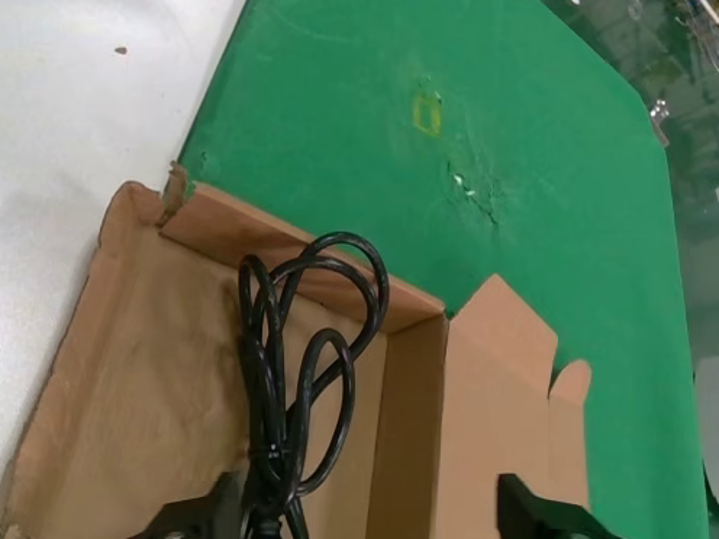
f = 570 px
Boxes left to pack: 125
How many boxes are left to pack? There are 125 boxes left to pack.
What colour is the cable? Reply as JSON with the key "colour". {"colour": "black"}
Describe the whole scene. An open cardboard box holds a bundled cable, with its flaps folded outward. It rests across a plain white surface and a green one that has a torn spot and a small yellow mark. Dark gripper parts show at the bottom edge of the view.
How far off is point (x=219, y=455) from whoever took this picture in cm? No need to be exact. 29
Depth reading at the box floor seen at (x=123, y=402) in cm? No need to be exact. 27
